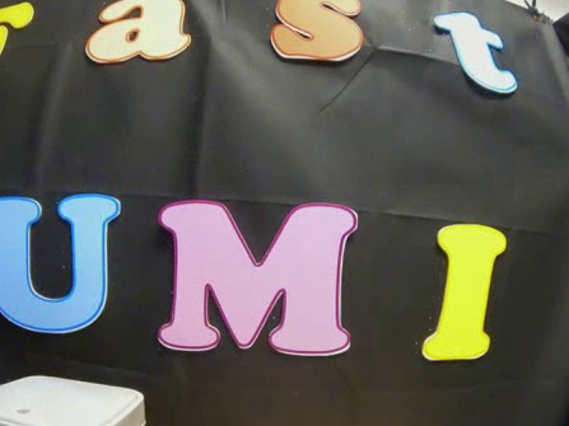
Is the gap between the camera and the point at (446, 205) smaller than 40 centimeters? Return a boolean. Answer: False
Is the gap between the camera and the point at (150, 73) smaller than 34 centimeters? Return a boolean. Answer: False
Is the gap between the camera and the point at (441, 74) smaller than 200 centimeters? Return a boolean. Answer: True
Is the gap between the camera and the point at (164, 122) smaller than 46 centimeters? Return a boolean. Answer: False
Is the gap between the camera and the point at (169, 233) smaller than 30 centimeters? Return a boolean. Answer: False
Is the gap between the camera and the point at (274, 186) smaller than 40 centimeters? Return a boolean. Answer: False
